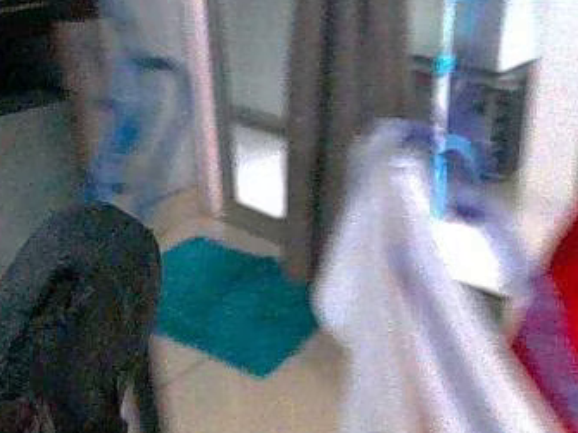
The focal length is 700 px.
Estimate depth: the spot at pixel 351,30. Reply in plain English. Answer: About 1080 mm.
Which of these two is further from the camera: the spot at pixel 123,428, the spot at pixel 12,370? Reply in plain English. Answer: Looks like the spot at pixel 123,428.
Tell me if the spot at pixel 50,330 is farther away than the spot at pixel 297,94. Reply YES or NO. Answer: NO
